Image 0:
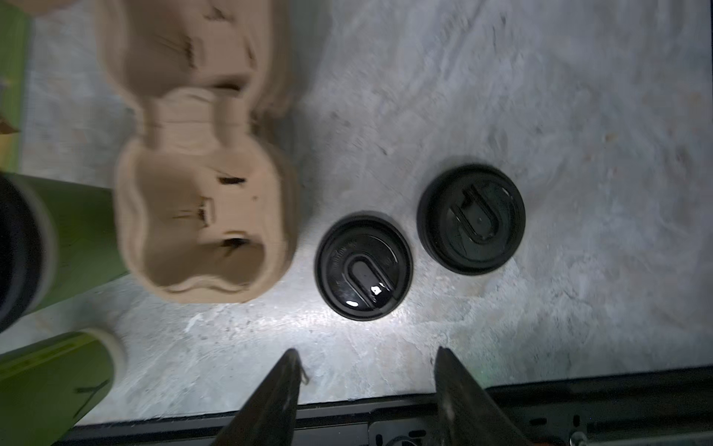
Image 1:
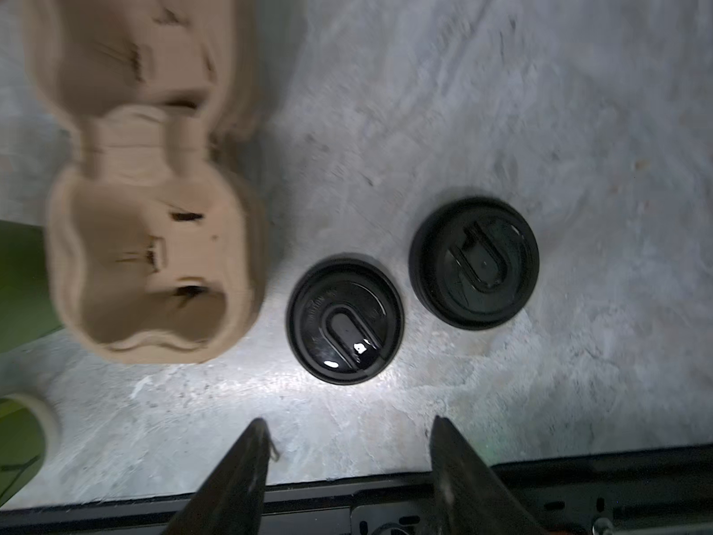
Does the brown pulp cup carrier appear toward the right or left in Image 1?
left
